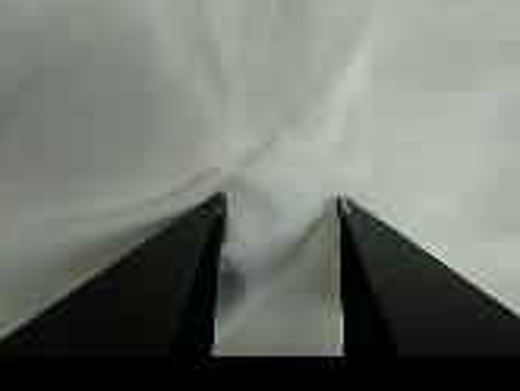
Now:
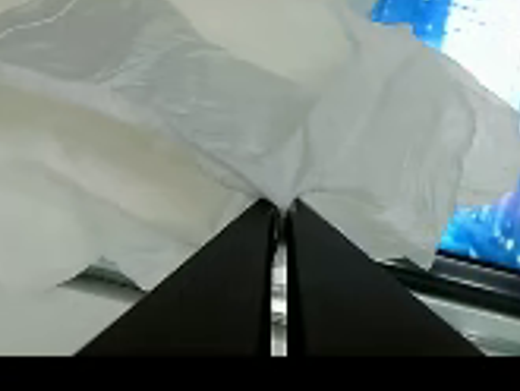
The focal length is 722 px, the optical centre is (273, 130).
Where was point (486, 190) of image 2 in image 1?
out of view
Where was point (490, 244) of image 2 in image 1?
out of view
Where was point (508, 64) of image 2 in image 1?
out of view
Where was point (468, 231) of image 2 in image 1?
out of view
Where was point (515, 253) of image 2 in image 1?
out of view
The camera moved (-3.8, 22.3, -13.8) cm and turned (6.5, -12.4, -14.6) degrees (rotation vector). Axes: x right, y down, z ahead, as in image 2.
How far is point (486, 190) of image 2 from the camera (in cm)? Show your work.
Same point in image 1: out of view, so can't triangulate
Depth ≈ 37.8 cm
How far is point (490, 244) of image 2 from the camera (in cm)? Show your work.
Same point in image 1: out of view, so can't triangulate
Depth ≈ 40.1 cm
